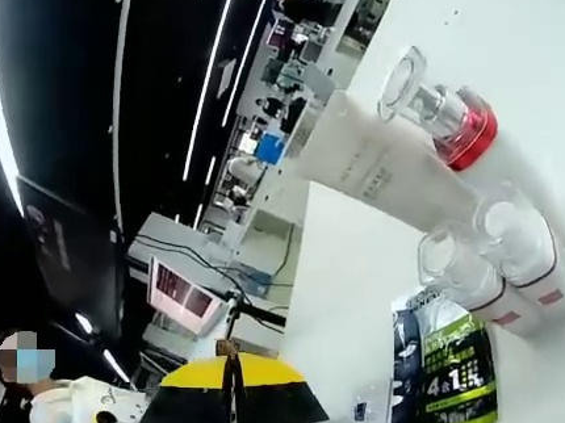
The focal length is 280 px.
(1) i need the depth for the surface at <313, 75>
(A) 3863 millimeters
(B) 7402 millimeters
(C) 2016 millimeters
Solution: (C) 2016 millimeters
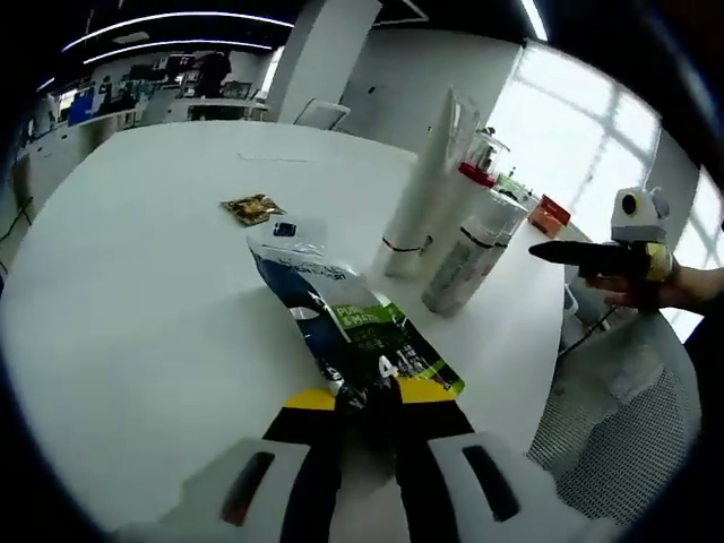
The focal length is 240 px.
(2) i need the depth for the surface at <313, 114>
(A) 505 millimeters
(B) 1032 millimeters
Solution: (B) 1032 millimeters
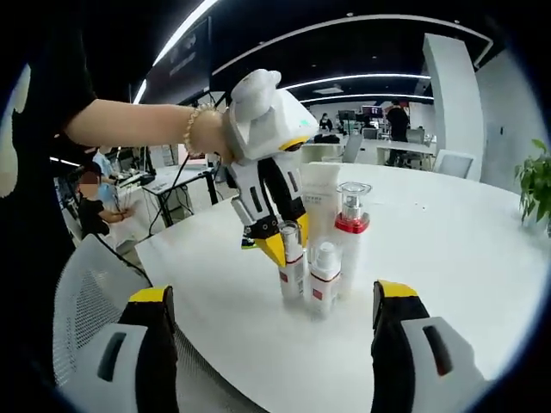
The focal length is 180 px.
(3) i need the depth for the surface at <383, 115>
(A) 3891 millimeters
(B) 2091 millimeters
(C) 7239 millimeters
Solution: (A) 3891 millimeters
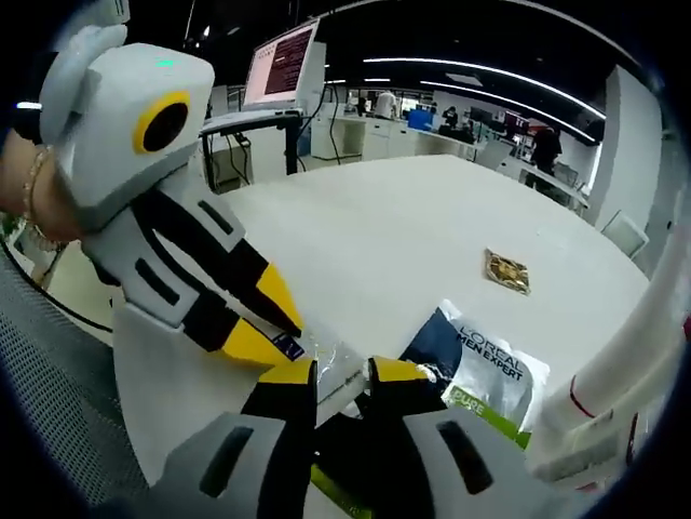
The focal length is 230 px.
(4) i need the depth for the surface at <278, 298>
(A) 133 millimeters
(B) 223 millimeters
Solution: (A) 133 millimeters
